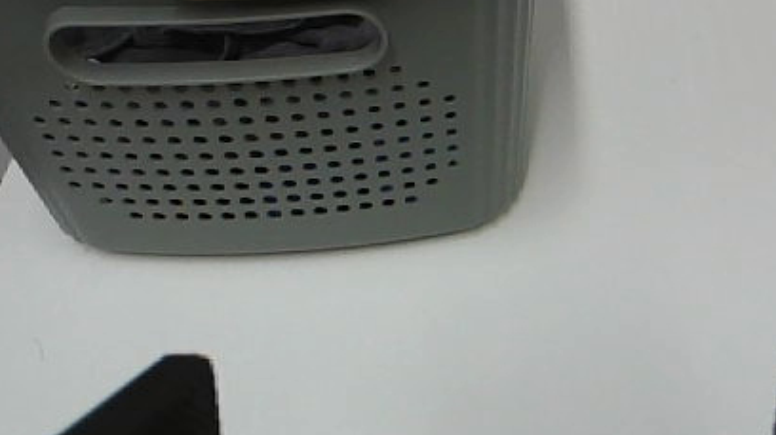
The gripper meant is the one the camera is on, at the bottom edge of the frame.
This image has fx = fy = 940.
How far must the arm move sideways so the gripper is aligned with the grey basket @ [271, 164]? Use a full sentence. The lateral move that lines the hand up with the grey basket @ [271, 164] is 9.0 centimetres to the left.
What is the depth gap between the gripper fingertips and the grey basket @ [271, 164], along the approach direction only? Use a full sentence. The grey basket @ [271, 164] lies ahead of the gripper tips, along the gripper axis, by 27.1 centimetres.
